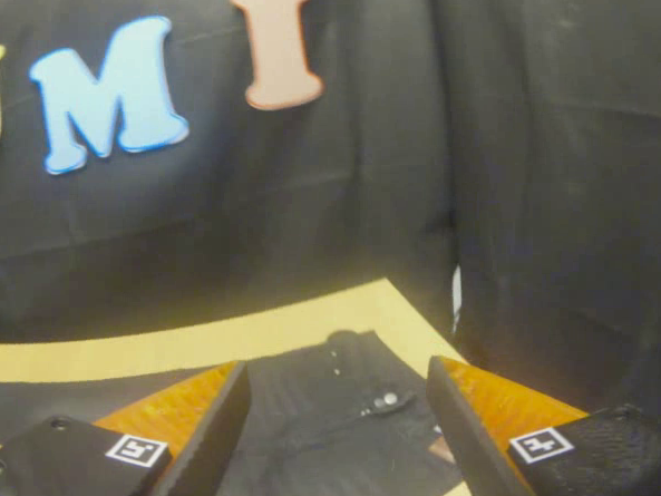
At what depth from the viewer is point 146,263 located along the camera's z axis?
2.201 ft

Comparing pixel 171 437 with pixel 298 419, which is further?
pixel 298 419

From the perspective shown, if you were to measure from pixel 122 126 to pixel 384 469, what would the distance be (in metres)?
0.706

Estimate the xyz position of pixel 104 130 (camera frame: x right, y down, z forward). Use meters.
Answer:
(-0.416, -0.224, 0.522)

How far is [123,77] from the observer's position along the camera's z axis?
48.8 centimetres

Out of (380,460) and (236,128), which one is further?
(236,128)

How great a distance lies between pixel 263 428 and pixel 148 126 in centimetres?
57.6

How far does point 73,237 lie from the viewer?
591 mm

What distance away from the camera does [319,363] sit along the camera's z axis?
0.493 m

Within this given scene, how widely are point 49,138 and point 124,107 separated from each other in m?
0.175

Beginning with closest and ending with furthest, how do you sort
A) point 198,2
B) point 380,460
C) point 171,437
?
1. point 171,437
2. point 380,460
3. point 198,2

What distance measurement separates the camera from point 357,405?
1.362ft

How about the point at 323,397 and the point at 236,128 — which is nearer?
the point at 323,397

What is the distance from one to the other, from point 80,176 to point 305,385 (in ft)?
1.884

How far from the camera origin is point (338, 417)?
0.401 meters

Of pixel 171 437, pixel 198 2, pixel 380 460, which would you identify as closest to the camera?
pixel 171 437

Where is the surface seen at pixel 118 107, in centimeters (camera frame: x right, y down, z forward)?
(-38.6, -27.0, 51.3)

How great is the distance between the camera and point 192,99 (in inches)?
21.85

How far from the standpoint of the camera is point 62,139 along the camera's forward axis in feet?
1.650

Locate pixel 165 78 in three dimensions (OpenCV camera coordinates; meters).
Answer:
(-0.299, -0.330, 0.519)

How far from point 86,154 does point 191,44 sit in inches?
11.99

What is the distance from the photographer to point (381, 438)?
1.189ft

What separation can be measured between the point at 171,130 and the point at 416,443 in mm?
661
